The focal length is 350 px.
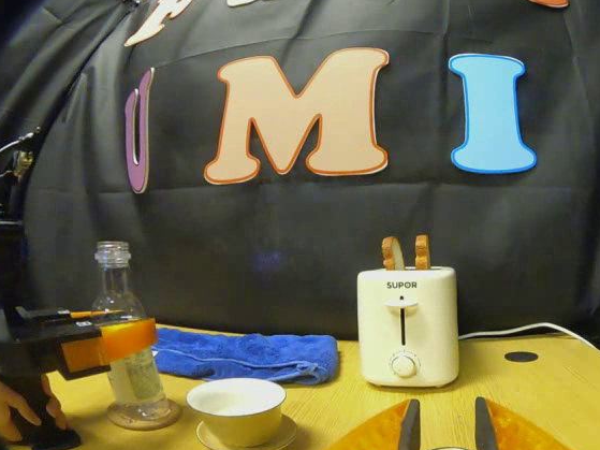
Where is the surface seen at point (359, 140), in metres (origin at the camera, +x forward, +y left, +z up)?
(0.664, -0.107, 0.191)

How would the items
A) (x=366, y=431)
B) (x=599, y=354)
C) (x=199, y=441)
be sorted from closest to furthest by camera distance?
(x=366, y=431)
(x=199, y=441)
(x=599, y=354)

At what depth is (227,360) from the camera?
483 millimetres

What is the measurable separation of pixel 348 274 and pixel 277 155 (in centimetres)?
30.9

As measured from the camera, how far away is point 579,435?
0.576 ft

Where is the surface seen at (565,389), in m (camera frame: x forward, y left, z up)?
(0.277, -0.299, -0.232)

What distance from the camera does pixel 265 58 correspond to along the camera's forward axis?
727 mm

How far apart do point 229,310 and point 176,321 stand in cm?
16.8

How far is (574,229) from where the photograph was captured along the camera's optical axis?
495 millimetres

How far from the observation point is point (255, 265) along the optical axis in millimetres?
732

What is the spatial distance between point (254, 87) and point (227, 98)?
72 millimetres

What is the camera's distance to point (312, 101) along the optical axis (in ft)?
2.268

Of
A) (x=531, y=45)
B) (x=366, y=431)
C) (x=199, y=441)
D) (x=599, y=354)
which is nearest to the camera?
(x=366, y=431)

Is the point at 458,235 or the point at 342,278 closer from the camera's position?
the point at 458,235

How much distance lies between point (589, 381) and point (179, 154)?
0.921 m

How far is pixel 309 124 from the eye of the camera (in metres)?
0.689

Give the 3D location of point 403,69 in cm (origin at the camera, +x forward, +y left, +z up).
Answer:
(65.3, -18.5, 38.3)

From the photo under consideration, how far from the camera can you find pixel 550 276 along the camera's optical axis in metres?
0.516

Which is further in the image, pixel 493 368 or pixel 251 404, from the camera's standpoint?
pixel 493 368

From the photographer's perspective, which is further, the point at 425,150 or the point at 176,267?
the point at 176,267

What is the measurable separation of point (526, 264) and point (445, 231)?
0.575 feet

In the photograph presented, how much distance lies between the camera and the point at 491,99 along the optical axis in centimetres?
59.0

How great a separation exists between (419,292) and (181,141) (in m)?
0.671
